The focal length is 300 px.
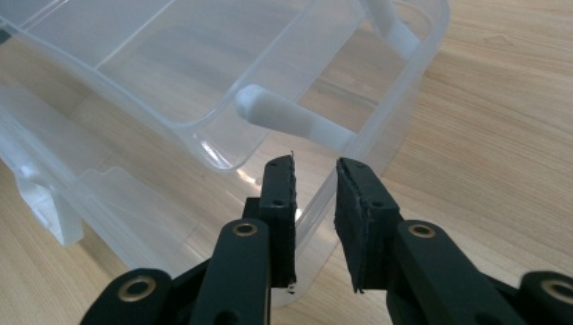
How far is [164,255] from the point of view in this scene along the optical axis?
0.712 feet

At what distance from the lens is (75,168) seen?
276 millimetres

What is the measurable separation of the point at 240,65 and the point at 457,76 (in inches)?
7.68

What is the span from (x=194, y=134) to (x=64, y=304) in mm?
157

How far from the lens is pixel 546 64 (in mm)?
230

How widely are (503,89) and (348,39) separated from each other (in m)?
0.136

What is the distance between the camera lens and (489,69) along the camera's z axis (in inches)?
9.40

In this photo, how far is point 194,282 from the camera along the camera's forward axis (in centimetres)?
6.6

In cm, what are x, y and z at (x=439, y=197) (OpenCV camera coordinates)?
(10.2, 2.3, 19.8)

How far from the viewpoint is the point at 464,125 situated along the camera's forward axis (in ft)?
0.722

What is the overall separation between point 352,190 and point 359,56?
22.1 centimetres

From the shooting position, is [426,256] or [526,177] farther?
[526,177]

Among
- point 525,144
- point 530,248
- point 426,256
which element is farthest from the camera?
point 525,144

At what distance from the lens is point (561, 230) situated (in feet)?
0.573

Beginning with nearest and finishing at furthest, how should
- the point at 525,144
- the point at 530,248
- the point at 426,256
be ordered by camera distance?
the point at 426,256
the point at 530,248
the point at 525,144

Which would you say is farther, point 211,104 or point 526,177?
point 211,104

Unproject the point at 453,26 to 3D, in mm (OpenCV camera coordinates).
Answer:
(151, -123, 268)

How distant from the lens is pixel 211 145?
0.843 ft

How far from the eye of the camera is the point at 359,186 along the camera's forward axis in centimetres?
8.5

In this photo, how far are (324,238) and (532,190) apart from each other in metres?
0.135

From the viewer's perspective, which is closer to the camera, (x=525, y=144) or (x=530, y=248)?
(x=530, y=248)

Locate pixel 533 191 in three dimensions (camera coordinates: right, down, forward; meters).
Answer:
(0.157, 0.018, 0.188)

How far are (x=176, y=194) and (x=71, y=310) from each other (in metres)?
0.106
